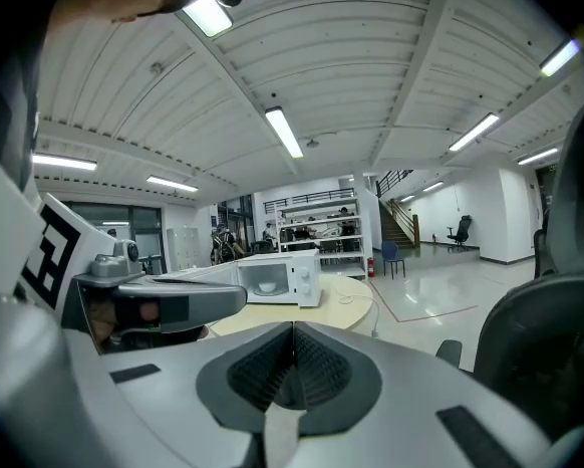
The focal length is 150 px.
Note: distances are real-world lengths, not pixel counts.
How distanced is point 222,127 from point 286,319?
2.64 m

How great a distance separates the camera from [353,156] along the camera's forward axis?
3.33 meters

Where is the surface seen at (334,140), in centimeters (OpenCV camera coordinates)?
(81.2, -183.4, 268.7)

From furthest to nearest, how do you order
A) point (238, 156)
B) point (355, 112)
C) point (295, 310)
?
point (238, 156), point (355, 112), point (295, 310)

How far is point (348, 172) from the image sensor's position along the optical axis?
363.2 cm

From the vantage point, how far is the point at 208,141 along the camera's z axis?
2215 millimetres

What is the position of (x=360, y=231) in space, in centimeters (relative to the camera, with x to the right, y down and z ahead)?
(166.7, -7.6, 351.7)

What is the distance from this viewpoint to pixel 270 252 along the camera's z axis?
6.194 ft

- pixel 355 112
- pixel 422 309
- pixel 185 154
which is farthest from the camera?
pixel 185 154

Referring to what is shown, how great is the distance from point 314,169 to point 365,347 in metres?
4.23

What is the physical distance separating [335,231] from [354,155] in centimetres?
188.9

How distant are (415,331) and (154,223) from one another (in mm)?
6195

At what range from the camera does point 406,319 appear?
1.47 m

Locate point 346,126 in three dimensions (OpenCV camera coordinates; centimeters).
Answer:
(92.1, -187.3, 227.7)

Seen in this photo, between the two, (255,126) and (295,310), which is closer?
(295,310)

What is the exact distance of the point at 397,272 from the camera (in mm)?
3105

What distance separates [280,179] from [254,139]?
5.693 feet

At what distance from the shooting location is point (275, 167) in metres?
3.63

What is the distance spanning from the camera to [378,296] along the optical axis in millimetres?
2203

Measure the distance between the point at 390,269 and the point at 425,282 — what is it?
1.09 m

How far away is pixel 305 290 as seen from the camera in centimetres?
65.7

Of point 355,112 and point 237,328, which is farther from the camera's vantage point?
point 355,112

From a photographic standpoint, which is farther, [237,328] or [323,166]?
[323,166]
